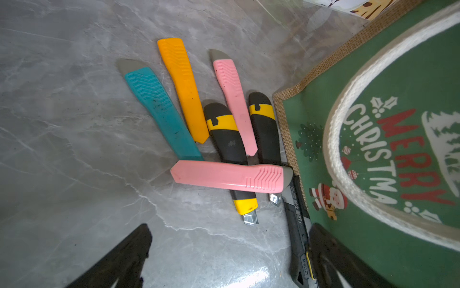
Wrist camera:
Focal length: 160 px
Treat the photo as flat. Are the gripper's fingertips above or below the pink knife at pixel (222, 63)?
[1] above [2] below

2

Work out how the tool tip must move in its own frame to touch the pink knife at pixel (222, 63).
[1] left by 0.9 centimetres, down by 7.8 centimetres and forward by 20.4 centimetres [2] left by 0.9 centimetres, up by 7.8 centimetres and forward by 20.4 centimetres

2

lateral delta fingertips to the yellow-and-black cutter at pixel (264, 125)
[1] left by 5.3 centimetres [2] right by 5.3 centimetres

2

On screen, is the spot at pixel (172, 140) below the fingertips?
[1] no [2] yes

1

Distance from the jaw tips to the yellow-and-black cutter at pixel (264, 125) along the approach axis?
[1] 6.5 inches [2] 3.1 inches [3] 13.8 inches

1

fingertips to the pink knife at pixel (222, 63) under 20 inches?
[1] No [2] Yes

2

